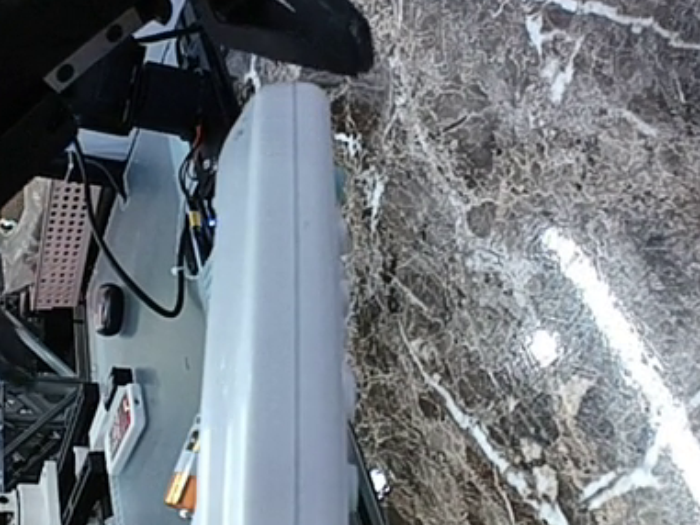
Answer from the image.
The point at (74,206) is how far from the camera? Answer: Its depth is about 89.8 centimeters.
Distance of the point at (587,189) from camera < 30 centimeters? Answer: yep
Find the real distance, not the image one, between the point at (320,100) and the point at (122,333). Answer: 67.9 centimeters
